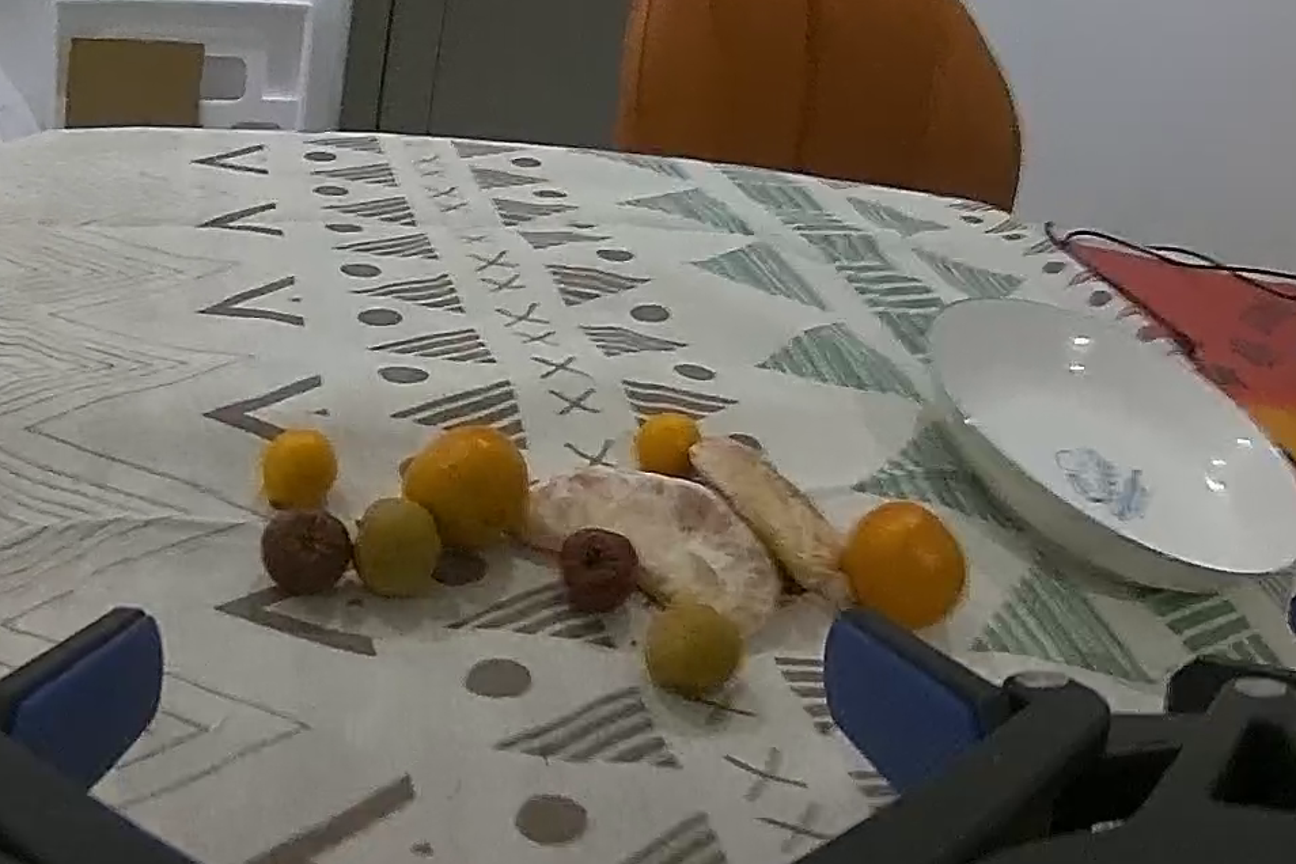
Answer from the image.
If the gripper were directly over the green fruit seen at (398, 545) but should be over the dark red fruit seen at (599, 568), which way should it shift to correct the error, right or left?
right
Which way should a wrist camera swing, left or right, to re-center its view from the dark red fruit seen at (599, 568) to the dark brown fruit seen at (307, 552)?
left
